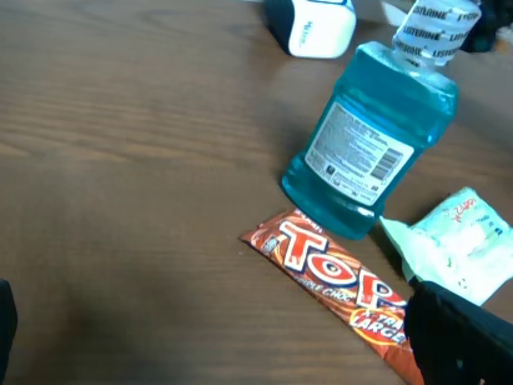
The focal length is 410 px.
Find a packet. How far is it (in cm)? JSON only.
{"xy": [462, 249], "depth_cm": 28.9}
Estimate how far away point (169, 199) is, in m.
0.296
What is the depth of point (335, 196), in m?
0.290
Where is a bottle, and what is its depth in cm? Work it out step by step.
Position in the image: (390, 109)
Endpoints: (345, 73), (442, 133)
Size in pixels = √((442 - 345)² + (133 - 73)²) = 114 px
Real size ≈ 6.6 cm
Distance from the camera = focal length × real size / size in pixels = 410 × 6.6 / 114 = 23.7 cm
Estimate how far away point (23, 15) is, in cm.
43.4
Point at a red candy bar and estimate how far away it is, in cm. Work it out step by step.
Position in the image: (290, 240)
Endpoints: (331, 310), (366, 269)
Size in pixels = √((366 - 331)² + (310 - 269)²) = 54 px
Real size ≈ 3.5 cm
Distance from the camera = focal length × real size / size in pixels = 410 × 3.5 / 54 = 26.6 cm
